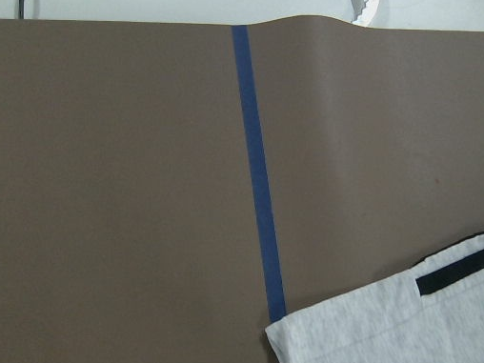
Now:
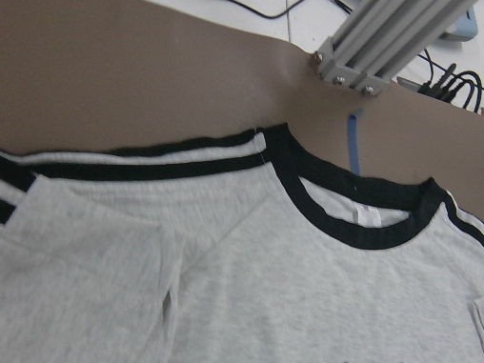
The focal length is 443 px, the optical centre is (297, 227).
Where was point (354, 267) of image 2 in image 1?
out of view
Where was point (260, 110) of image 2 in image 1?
out of view
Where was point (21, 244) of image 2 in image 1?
out of view
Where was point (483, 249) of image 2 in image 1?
out of view
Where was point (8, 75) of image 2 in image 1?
[462, 159]
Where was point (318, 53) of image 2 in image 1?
out of view
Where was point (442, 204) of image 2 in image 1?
out of view
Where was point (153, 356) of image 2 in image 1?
out of view
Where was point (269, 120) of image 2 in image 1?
out of view
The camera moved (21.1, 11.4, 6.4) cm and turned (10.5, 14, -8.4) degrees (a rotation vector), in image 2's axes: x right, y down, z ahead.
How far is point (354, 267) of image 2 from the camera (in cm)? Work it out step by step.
Same point in image 1: out of view, so can't triangulate
Estimated depth ≈ 34.3 cm
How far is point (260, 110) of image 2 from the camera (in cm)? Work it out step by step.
Same point in image 1: out of view, so can't triangulate
Estimated depth ≈ 35.3 cm
